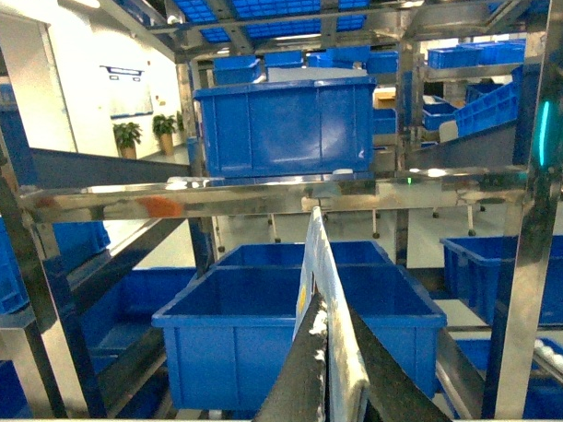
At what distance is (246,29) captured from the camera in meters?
0.947

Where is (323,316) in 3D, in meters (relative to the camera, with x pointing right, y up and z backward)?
(0.010, -0.025, -0.085)

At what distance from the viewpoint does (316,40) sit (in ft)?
3.330

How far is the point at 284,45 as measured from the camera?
1046mm

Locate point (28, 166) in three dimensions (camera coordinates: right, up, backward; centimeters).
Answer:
(-33.3, 5.9, -49.7)

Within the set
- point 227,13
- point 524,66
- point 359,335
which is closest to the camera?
point 359,335

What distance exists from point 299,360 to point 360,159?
67.3cm

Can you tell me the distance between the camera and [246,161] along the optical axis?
74.4 centimetres

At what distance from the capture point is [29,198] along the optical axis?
483mm

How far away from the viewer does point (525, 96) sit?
1.307 feet

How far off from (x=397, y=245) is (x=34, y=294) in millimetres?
988

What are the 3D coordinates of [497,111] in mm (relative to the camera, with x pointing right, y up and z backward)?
(489, 225, -831)

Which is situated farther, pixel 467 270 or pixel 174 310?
pixel 467 270

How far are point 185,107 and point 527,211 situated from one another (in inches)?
37.12

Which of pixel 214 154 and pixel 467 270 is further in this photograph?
pixel 467 270

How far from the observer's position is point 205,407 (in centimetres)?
62.4

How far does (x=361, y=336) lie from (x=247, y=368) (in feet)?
1.909

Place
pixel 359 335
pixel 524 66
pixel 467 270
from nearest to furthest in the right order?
pixel 359 335 < pixel 524 66 < pixel 467 270

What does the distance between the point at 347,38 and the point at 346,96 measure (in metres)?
0.419

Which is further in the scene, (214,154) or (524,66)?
(214,154)

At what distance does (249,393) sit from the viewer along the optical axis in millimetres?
610

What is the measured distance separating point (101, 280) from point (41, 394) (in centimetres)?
22.1

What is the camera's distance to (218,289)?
3.080 ft
